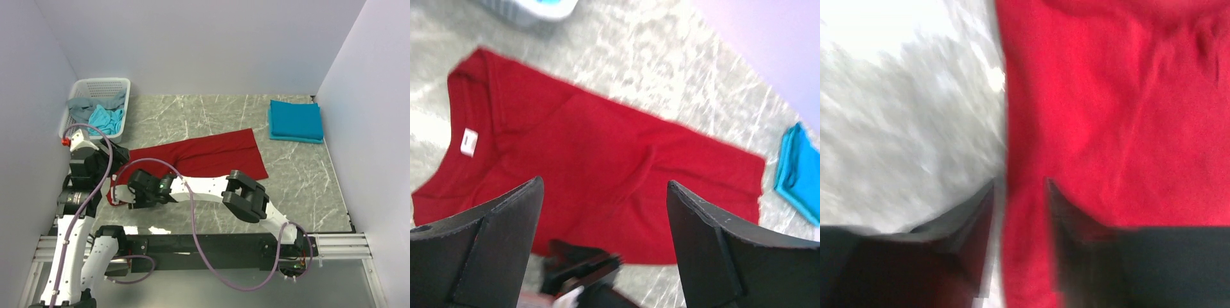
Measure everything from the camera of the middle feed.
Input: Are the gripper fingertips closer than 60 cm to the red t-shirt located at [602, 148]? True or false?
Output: True.
